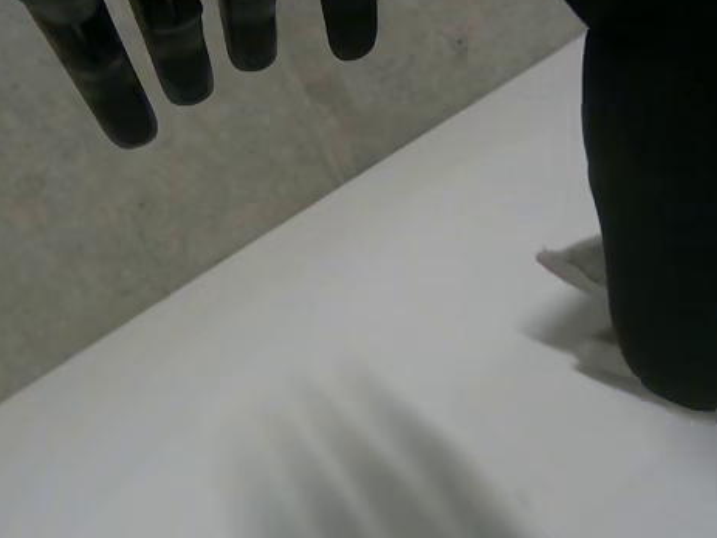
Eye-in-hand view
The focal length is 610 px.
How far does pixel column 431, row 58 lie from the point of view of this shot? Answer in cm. 74.9
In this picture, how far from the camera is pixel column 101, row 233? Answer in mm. 623
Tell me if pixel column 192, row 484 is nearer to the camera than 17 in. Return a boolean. True
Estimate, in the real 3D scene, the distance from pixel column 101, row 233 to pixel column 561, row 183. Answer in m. 0.448
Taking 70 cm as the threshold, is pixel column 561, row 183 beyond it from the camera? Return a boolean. False
